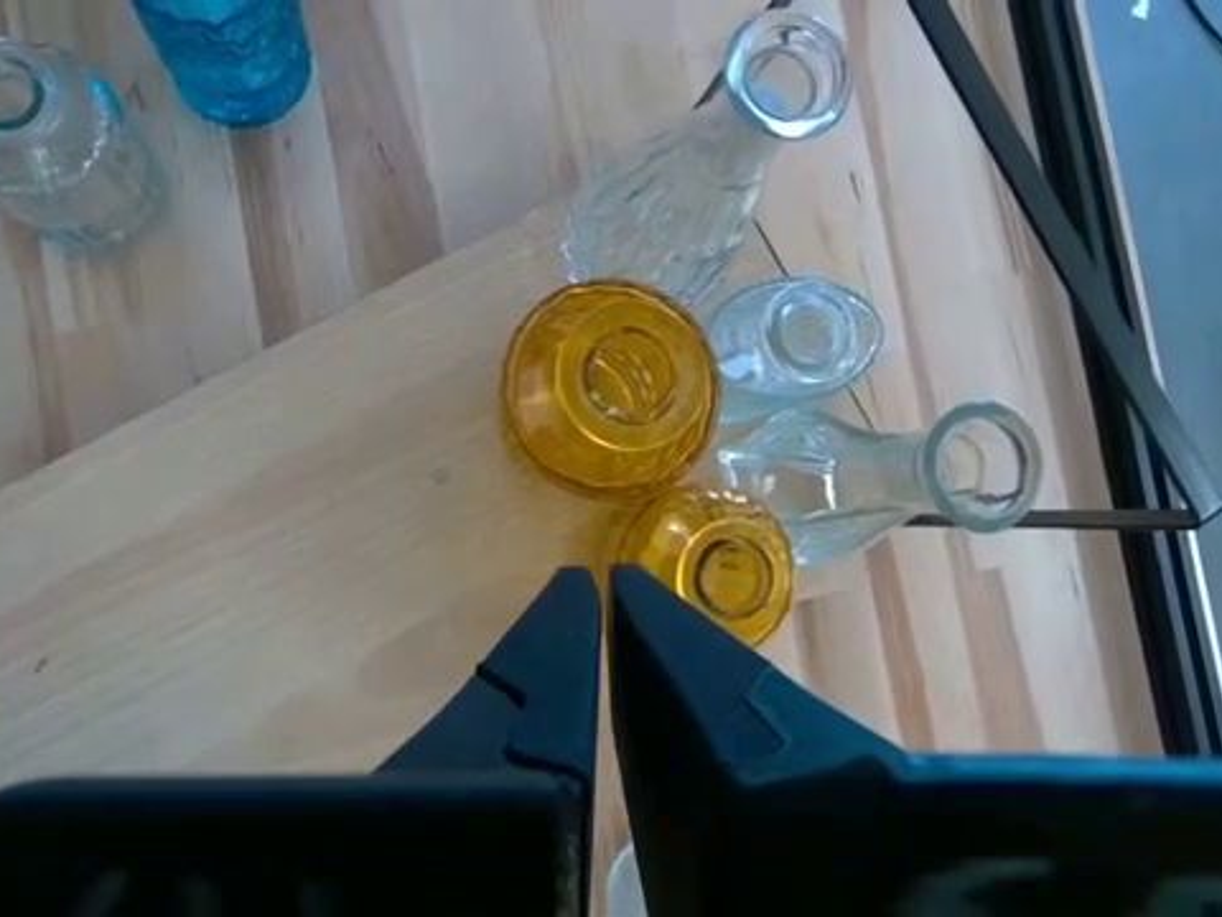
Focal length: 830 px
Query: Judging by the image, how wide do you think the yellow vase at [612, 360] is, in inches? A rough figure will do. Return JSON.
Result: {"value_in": 3}
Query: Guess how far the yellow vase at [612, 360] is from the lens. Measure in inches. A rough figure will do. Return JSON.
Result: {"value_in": 10}
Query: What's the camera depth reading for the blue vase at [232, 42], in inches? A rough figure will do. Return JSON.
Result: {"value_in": 12}
